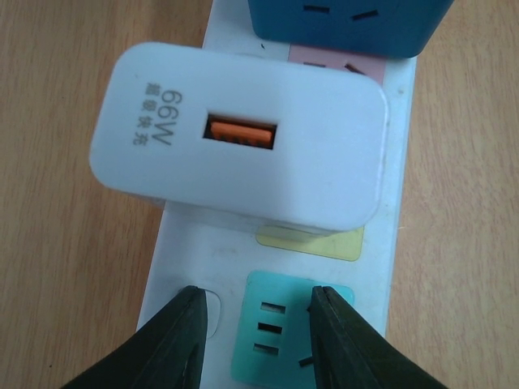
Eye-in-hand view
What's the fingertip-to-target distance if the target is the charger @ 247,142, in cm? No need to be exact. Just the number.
6
